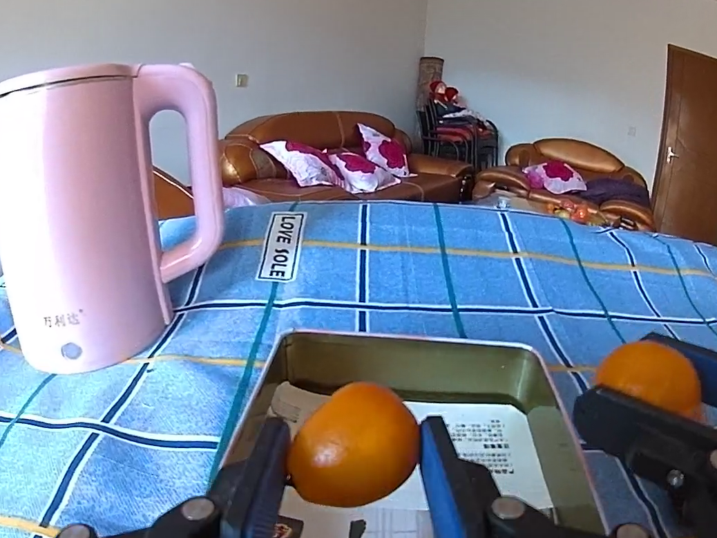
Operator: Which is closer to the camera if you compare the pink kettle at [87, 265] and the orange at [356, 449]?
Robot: orange
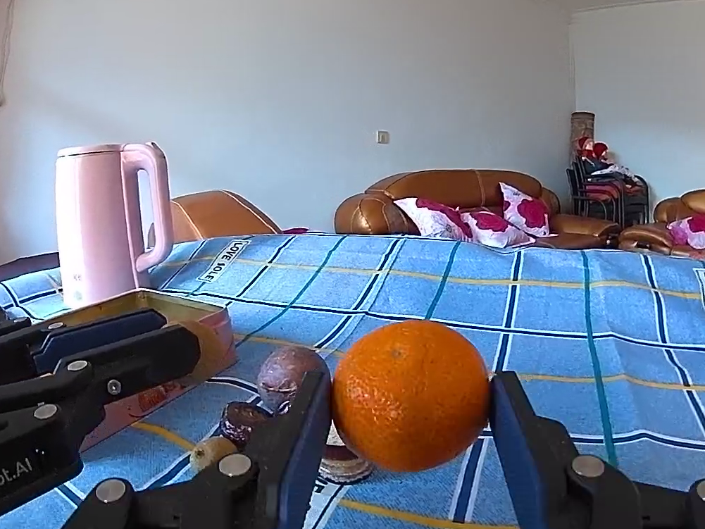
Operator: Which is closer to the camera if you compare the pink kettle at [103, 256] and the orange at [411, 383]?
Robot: orange
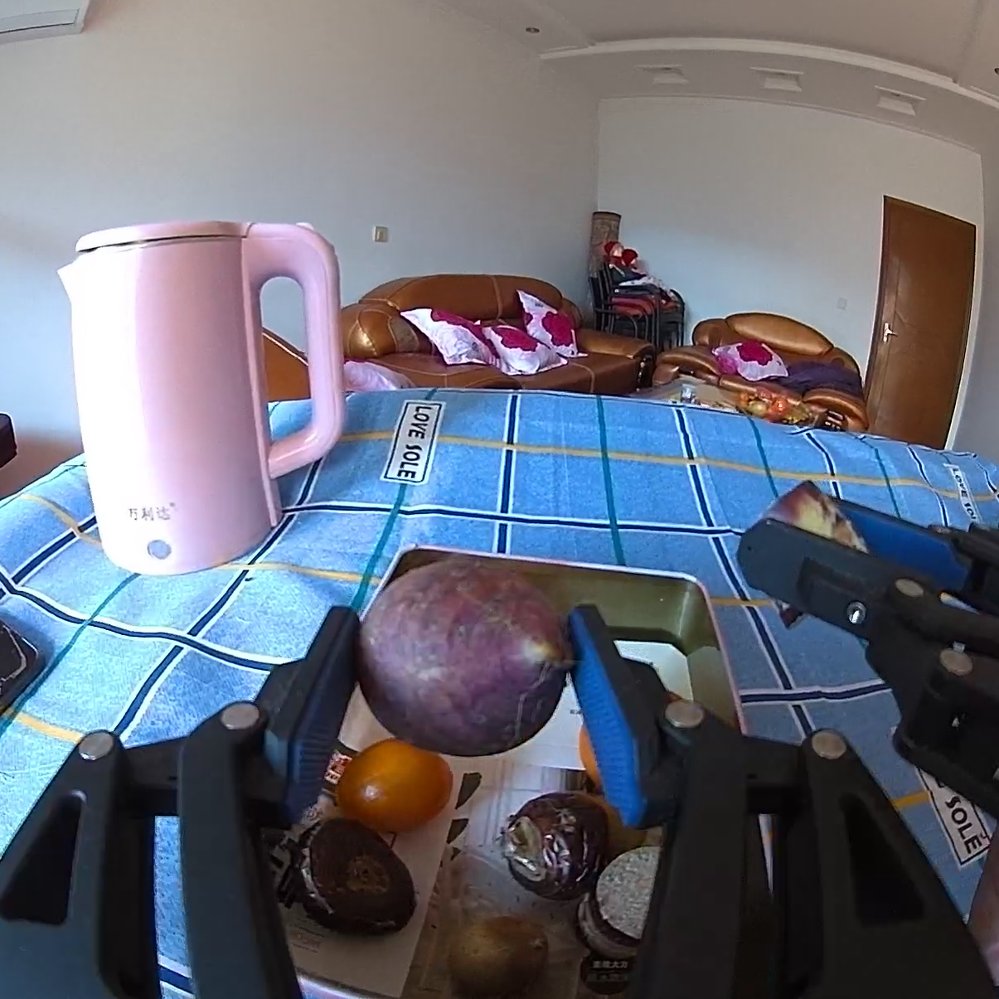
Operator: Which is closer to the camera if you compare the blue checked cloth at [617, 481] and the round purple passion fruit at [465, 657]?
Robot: round purple passion fruit
